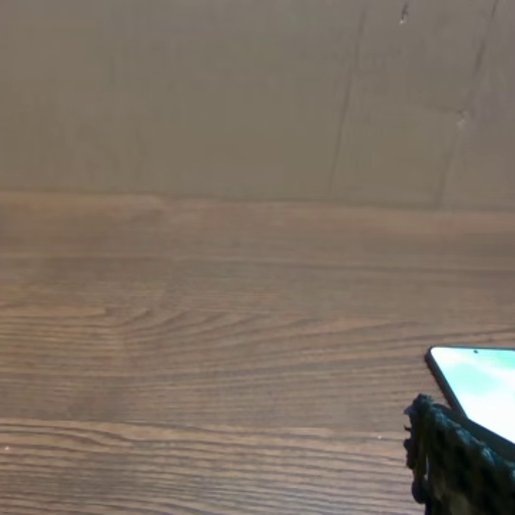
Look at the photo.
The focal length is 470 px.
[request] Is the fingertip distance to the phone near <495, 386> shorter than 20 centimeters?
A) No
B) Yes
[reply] A
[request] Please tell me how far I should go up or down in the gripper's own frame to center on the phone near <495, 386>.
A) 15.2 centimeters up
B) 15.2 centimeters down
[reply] B
